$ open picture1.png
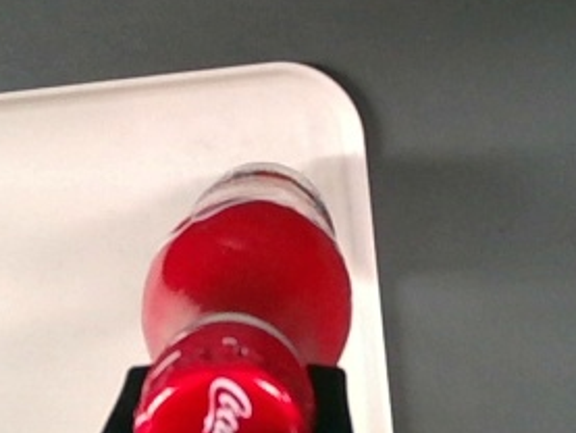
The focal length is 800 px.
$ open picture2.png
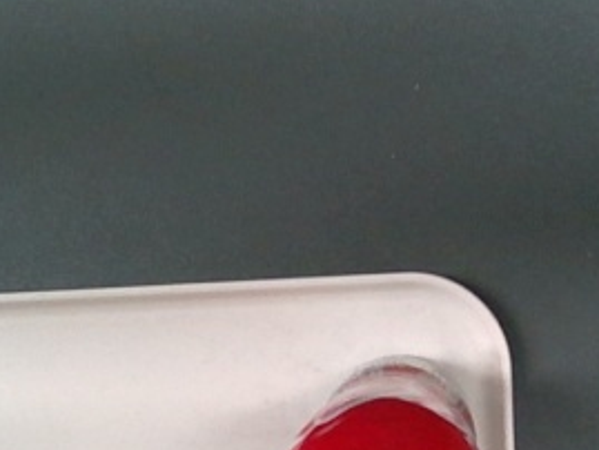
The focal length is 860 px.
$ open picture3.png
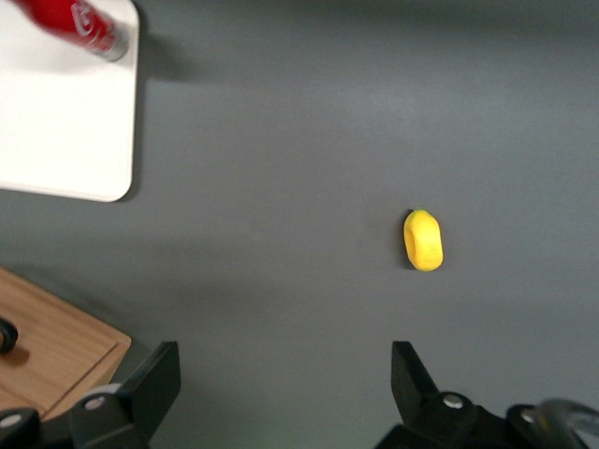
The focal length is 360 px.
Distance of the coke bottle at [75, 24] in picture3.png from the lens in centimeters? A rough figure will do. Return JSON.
{"estimate_cm": 36}
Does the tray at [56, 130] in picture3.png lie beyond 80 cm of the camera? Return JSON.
{"estimate": false}
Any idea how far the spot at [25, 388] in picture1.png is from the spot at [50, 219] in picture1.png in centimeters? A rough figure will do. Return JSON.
{"estimate_cm": 8}
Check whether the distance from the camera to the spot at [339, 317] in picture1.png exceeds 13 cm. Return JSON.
{"estimate": true}
